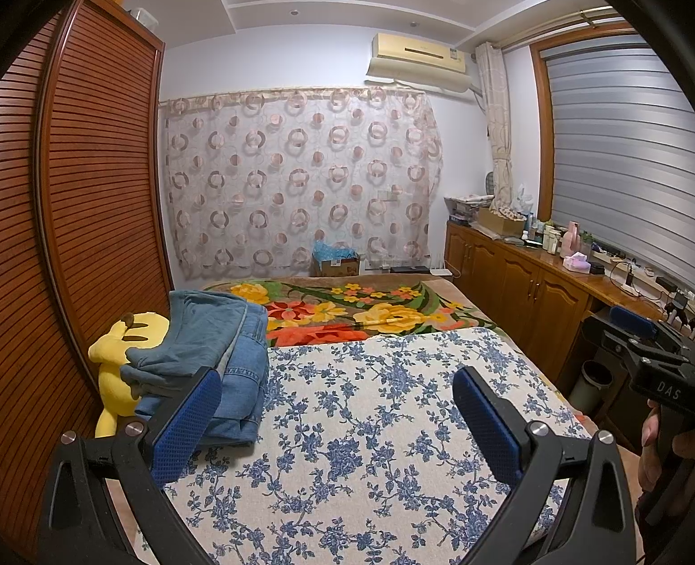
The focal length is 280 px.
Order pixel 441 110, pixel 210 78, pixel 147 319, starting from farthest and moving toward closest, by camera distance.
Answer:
pixel 441 110
pixel 210 78
pixel 147 319

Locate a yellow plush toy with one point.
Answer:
[117, 364]

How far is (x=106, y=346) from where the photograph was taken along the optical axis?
49.0 cm

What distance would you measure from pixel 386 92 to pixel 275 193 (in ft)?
4.09

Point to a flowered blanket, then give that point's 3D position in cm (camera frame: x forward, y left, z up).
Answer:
(366, 314), at (122.9, -8.4, -14.3)

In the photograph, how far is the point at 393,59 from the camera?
160.7 cm

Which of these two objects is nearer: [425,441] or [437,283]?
[425,441]

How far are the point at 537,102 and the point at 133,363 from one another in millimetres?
2545

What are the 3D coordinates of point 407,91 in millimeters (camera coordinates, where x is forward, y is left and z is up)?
(1879, -511, 1592)

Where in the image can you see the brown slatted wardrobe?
(74, 215)

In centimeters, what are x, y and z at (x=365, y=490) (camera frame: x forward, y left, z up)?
(27.0, -2.4, -25.3)

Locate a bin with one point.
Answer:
(590, 386)

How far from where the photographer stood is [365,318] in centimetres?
121.1

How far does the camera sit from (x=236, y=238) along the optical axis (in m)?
2.11

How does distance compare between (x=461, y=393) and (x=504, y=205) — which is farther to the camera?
(x=504, y=205)

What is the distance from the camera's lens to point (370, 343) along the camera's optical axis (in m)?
0.57

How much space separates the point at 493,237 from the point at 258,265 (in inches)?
72.60

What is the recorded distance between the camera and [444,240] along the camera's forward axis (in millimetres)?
2377

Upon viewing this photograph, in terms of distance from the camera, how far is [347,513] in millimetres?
238

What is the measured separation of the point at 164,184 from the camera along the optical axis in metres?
1.83

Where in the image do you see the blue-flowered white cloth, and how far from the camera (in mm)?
[366,440], 345 mm

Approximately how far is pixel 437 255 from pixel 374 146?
1099 millimetres
